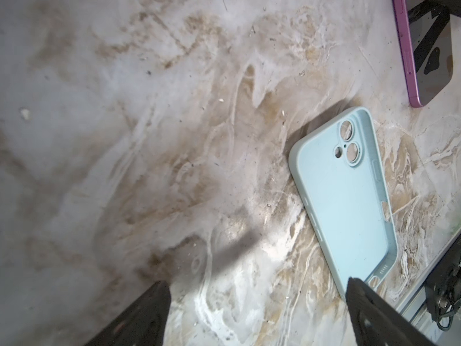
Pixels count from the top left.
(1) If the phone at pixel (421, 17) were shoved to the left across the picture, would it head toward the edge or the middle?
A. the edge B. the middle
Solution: B.
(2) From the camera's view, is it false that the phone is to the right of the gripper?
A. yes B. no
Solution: B.
